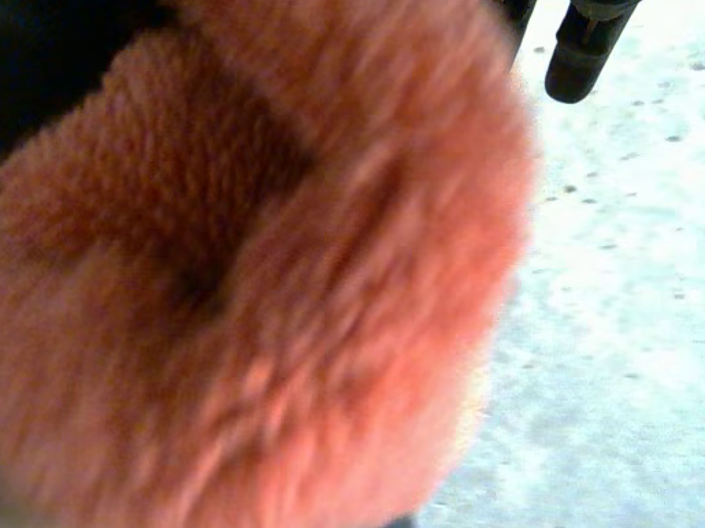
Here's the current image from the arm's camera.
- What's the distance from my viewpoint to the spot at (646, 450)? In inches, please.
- 20 in.
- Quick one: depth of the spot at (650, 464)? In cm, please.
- I'd estimate 50 cm.
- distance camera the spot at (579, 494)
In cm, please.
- Approximately 49 cm.
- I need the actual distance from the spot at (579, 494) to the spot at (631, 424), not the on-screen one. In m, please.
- 0.08 m or so.
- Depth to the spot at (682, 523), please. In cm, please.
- It's about 50 cm away.
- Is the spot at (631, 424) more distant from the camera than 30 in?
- nope
